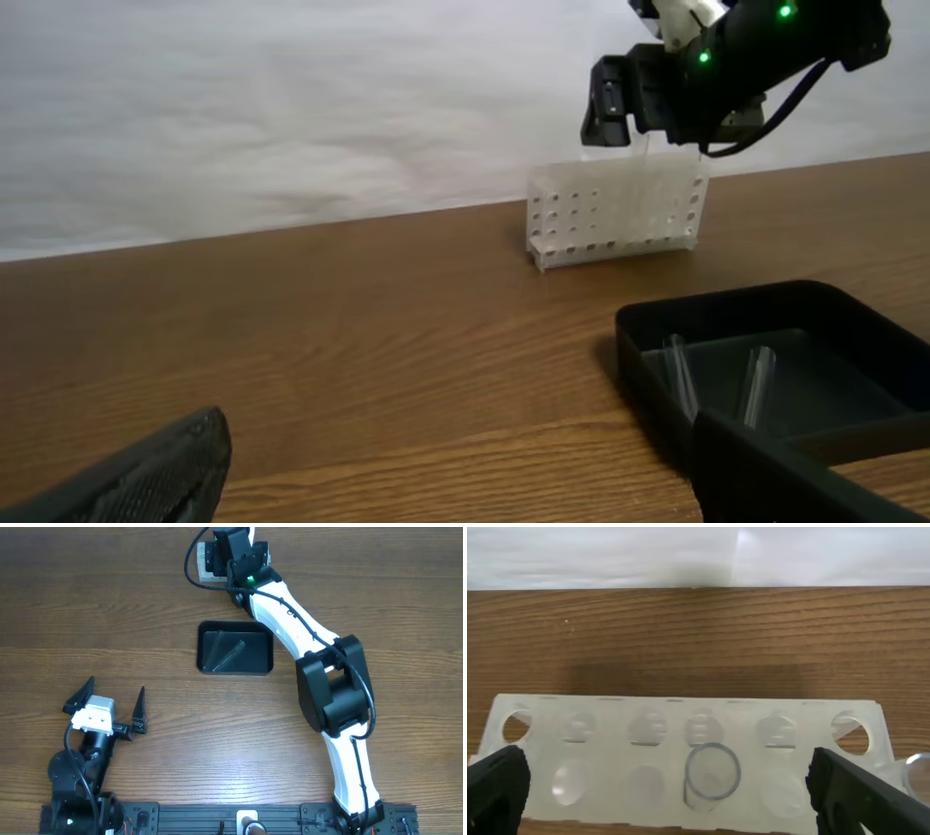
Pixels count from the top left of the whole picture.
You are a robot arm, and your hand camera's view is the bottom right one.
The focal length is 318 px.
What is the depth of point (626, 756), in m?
0.14
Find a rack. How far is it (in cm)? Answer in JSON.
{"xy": [601, 728], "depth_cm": 14.3}
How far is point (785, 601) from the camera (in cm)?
27.8
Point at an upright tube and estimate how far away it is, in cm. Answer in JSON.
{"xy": [709, 773], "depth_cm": 13.3}
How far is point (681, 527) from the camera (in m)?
0.23
